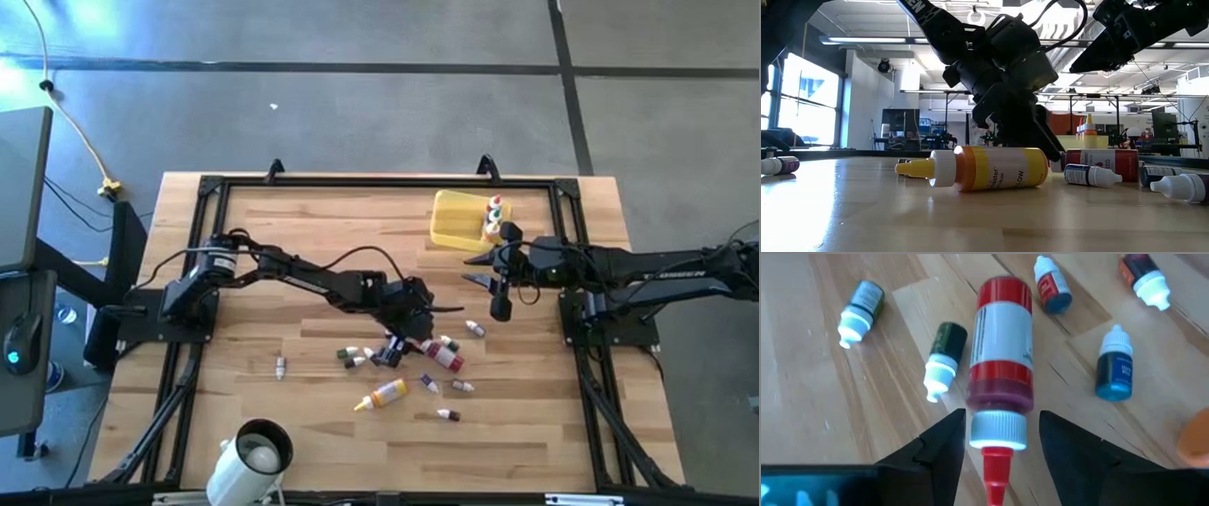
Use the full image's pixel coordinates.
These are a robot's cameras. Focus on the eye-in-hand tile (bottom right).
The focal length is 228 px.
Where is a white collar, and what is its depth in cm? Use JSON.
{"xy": [997, 429], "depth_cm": 9.1}
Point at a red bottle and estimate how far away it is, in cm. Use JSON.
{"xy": [1002, 345], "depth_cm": 10.4}
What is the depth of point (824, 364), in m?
0.149
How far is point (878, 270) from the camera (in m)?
0.186
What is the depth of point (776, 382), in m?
0.144
